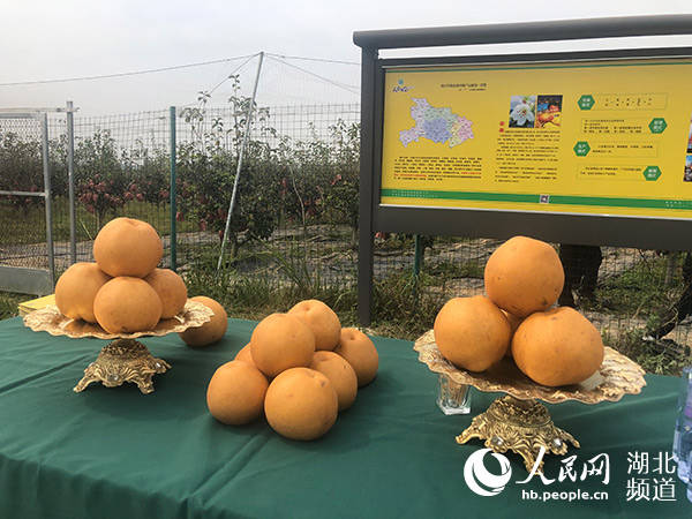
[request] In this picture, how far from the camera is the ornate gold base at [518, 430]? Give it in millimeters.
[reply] about 1007 mm
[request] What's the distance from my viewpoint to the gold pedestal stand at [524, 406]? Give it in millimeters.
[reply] about 1024 mm
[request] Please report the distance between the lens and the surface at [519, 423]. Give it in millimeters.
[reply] about 1015 mm
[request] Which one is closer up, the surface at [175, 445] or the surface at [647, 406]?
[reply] the surface at [175, 445]
